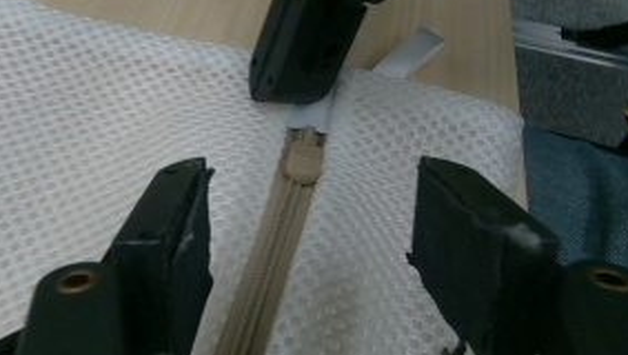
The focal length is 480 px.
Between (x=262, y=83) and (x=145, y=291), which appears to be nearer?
(x=145, y=291)

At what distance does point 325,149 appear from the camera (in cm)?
16.7

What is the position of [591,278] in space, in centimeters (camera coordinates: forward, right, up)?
(6.8, 3.7, -1.3)

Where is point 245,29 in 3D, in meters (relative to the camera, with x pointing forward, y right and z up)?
(0.192, -0.028, 0.060)

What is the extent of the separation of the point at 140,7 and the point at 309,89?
0.271 feet

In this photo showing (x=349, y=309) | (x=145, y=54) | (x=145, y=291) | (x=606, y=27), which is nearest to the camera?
(x=145, y=291)

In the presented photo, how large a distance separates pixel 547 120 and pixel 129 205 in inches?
51.41

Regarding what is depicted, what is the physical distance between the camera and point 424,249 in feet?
0.31

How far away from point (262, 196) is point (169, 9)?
0.303ft

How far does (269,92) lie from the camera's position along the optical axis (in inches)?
6.20

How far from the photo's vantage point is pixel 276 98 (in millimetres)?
162

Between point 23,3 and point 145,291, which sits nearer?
point 145,291

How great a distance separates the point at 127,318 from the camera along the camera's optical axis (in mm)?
70

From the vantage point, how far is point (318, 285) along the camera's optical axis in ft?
0.47

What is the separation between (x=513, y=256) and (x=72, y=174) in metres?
0.13

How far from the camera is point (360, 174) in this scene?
164mm

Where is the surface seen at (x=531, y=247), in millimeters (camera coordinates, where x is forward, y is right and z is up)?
(70, 30, -10)

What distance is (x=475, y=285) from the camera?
0.08 metres

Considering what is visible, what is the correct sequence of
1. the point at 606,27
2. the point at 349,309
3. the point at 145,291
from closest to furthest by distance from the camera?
the point at 145,291 → the point at 349,309 → the point at 606,27

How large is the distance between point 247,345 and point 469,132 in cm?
9.9

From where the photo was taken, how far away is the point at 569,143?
272 millimetres

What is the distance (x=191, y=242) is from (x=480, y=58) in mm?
165
